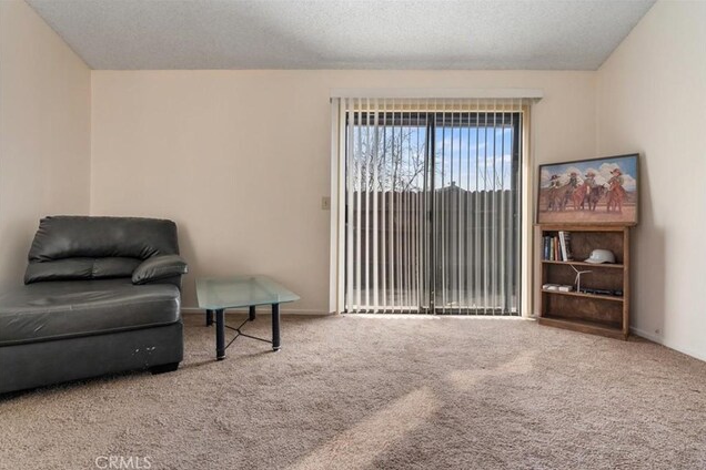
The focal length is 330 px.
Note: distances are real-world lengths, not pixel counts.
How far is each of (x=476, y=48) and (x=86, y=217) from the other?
3.50m

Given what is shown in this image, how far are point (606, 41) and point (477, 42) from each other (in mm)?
1091

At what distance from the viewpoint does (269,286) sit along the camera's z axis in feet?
8.49

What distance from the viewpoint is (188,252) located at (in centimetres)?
322

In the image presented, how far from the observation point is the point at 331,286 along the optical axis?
10.4ft

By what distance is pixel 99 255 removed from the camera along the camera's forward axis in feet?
8.36

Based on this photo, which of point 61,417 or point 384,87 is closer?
point 61,417

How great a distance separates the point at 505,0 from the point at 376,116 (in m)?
1.29

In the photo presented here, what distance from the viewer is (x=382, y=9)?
2501 mm

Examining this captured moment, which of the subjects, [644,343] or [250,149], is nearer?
[644,343]

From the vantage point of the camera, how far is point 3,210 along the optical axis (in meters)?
2.31

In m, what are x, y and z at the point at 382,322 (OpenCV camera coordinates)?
(0.26, 0.77, 2.94)

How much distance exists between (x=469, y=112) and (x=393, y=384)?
2536 mm

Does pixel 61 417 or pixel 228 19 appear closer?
pixel 61 417

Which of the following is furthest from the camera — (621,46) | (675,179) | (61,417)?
(621,46)

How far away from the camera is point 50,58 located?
2.67 m

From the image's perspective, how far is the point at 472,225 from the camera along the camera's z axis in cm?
314

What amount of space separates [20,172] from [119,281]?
3.59ft

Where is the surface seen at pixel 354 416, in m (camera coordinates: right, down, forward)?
(0.01, 0.82, 1.50)

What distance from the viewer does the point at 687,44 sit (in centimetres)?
227

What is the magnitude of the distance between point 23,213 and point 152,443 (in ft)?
7.44

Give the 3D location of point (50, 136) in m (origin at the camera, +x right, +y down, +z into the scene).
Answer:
(-2.46, -0.80, 2.70)

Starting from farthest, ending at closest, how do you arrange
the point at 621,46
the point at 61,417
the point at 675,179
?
the point at 621,46 → the point at 675,179 → the point at 61,417
